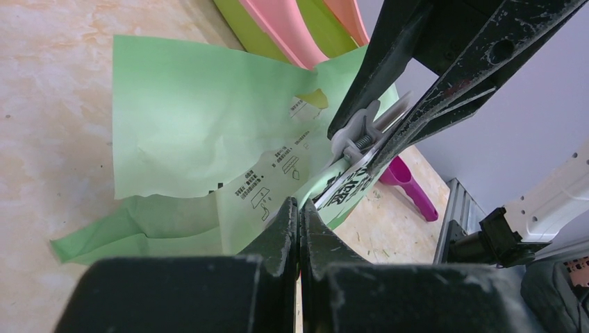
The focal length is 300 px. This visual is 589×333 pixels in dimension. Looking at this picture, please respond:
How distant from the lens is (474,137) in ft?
2.534

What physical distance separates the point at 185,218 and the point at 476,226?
72.0 centimetres

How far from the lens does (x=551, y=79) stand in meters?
0.652

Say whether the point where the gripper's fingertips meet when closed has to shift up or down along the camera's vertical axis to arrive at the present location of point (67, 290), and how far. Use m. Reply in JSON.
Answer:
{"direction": "down", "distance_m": 0.067}

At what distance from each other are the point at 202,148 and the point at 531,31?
0.521 feet

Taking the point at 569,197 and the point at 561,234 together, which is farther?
the point at 561,234

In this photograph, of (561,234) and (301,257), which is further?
(561,234)

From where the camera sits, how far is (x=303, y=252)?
0.081 meters

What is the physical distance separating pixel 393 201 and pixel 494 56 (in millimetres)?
459

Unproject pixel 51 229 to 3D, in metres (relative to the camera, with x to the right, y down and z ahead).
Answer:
(-0.183, 0.046, 0.219)

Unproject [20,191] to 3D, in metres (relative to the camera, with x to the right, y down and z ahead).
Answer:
(-0.206, 0.019, 0.219)

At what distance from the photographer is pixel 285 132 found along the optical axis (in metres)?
0.205

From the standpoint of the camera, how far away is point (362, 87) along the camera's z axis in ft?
0.498

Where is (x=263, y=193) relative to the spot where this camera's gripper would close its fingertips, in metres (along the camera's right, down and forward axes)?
(-0.024, -0.002, 0.049)

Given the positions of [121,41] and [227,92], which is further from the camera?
[227,92]

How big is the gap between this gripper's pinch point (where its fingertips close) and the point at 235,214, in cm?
5.1

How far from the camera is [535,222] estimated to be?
440 mm

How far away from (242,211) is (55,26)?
0.307 m

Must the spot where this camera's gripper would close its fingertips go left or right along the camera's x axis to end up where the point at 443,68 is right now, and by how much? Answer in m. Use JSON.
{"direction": "right", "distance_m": 0.079}

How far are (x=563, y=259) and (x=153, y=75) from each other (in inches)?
38.98

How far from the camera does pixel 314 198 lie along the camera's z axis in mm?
152

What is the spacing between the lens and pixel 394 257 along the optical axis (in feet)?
1.529

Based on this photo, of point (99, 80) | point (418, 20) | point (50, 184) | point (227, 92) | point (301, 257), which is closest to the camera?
point (301, 257)

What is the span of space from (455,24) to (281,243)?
5.28 inches

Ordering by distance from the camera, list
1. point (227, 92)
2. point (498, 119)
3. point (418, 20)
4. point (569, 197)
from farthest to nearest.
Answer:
point (498, 119)
point (569, 197)
point (227, 92)
point (418, 20)

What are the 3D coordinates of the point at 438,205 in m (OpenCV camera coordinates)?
(0.314, 0.088, 0.673)

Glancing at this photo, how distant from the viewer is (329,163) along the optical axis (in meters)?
0.165
